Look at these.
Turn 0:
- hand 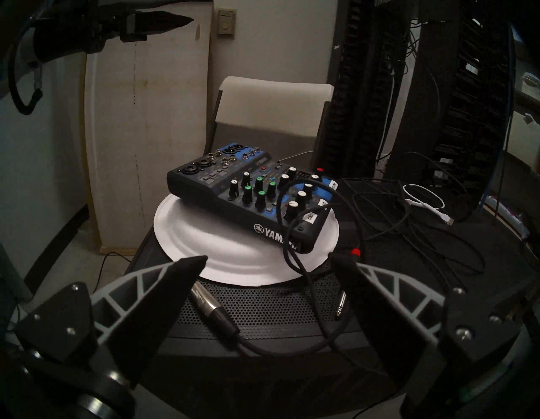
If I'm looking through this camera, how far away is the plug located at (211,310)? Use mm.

157

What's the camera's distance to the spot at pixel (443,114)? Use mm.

380

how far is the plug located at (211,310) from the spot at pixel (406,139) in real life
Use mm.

588

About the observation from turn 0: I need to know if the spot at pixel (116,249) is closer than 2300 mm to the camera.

yes

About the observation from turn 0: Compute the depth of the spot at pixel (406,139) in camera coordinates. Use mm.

494

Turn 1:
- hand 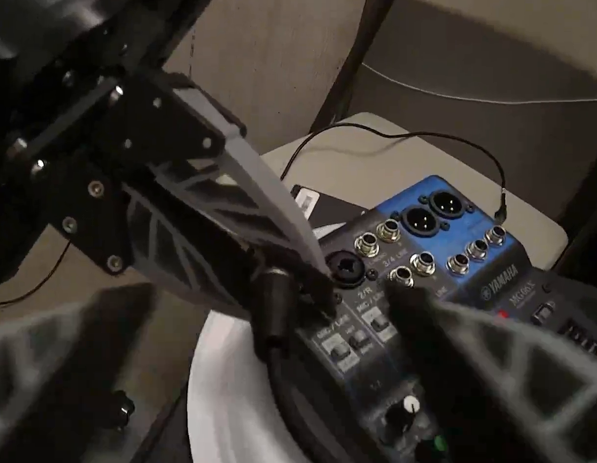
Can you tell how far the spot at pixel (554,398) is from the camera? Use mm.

71

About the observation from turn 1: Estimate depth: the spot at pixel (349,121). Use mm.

855

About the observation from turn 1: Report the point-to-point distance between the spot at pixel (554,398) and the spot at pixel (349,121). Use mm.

817

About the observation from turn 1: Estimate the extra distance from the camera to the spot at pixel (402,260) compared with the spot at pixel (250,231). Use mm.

111

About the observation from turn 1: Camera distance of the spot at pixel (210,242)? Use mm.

148

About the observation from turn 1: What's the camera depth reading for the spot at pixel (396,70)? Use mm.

1087

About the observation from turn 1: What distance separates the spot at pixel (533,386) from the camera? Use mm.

75

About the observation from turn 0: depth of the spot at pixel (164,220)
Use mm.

258

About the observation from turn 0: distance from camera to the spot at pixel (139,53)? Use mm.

767

